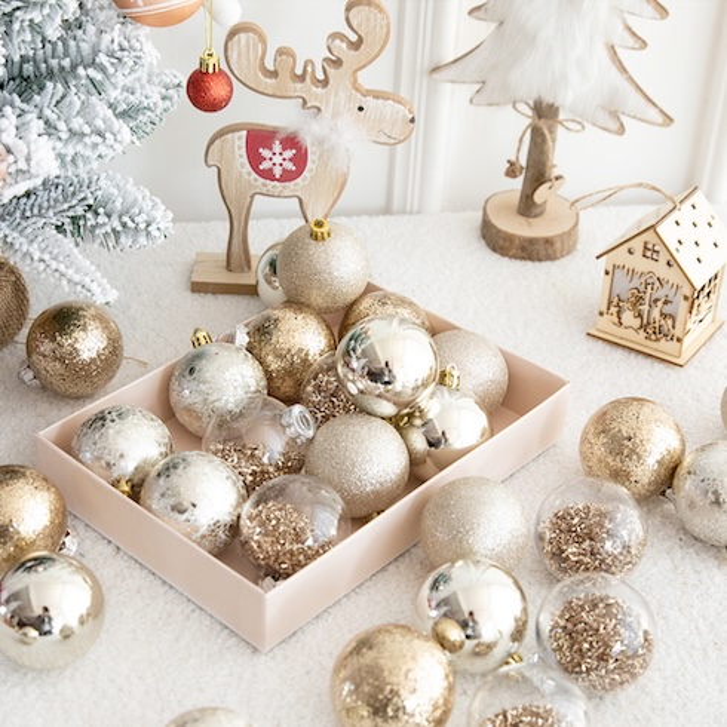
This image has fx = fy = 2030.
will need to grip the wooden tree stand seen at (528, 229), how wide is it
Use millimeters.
67 mm.

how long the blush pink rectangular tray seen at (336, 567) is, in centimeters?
26.3 cm.

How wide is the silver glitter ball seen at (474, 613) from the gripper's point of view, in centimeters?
6.0 cm.

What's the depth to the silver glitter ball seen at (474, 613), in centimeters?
106.5 cm.

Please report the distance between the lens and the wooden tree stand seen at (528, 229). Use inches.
56.2 in.

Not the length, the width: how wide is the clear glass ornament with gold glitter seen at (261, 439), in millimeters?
66 mm.

